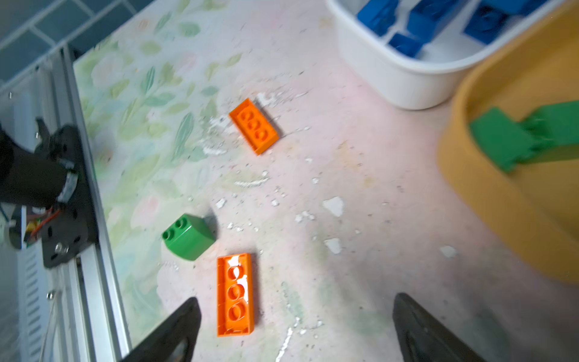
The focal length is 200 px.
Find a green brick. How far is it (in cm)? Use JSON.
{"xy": [188, 238], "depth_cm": 20.0}
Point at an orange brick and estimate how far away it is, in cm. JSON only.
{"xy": [260, 134], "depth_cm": 23.4}
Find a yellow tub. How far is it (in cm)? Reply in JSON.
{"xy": [525, 202], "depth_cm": 11.3}
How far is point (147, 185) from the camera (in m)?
0.261
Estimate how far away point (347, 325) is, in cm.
17.2
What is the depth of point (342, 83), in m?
0.241
